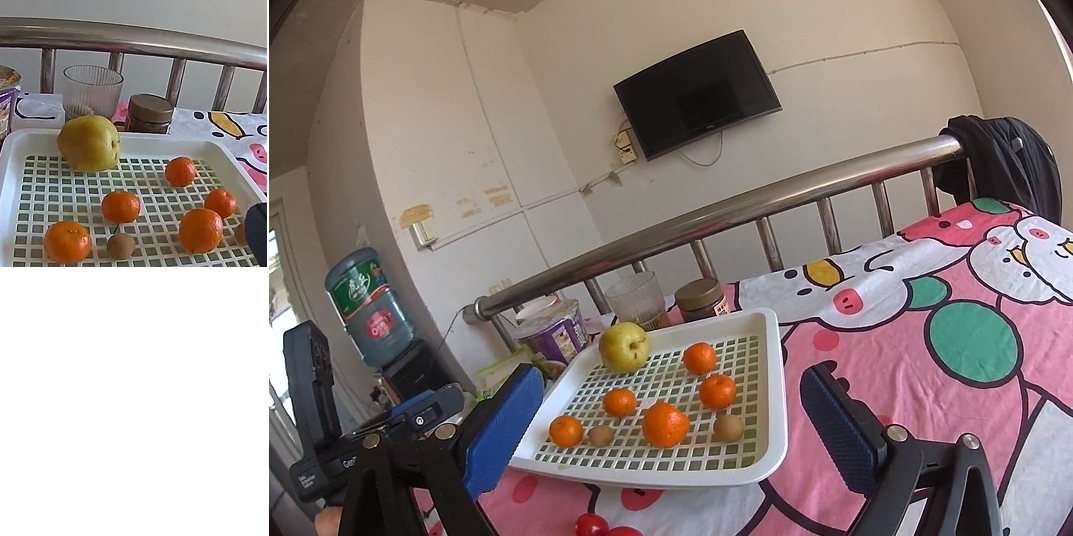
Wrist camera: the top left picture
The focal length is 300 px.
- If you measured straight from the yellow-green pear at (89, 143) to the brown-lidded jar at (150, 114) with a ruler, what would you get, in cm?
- 13.0 cm.
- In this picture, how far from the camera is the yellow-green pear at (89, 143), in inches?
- 13.3 in.
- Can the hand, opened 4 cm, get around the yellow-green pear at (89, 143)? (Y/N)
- N.
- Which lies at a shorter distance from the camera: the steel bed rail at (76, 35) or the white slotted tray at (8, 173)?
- The white slotted tray.
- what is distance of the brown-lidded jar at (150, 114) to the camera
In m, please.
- 0.436 m.
